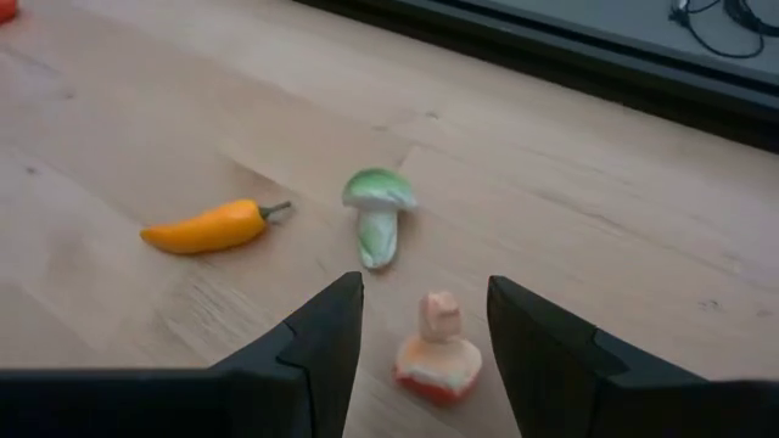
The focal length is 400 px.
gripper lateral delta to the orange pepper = left by 8 centimetres
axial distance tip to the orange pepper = 5 centimetres
